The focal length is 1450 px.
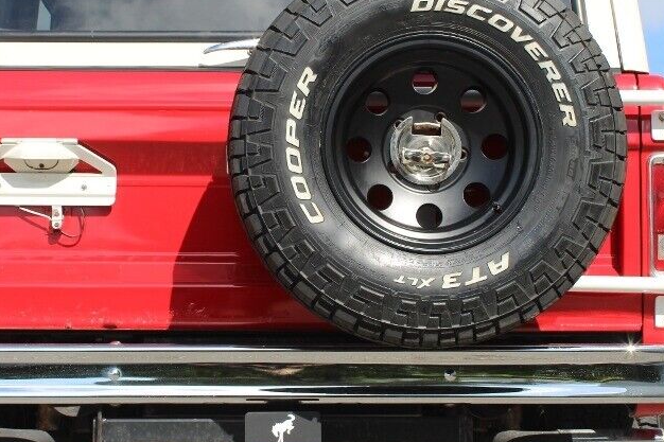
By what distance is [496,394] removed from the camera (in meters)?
3.88

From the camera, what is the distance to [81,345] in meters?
3.95

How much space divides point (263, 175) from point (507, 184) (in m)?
0.65

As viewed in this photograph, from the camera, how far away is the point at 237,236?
4095 mm

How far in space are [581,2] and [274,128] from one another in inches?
48.6

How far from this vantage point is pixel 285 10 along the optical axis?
3710 millimetres

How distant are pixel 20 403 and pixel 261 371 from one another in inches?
25.3

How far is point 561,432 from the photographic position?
3985 mm

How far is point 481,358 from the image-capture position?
385 centimetres

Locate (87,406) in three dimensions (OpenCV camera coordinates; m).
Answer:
(-0.66, 0.50, 3.93)

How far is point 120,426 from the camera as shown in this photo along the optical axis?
155 inches

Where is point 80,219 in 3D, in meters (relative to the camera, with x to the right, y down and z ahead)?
(-0.71, 0.00, 4.08)

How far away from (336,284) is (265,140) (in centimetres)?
41

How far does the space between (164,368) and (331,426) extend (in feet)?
1.61

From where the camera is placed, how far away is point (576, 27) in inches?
149

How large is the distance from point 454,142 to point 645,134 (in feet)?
2.12

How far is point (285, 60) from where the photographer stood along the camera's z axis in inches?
145

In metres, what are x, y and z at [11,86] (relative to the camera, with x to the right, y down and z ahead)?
(-0.91, -0.38, 4.08)
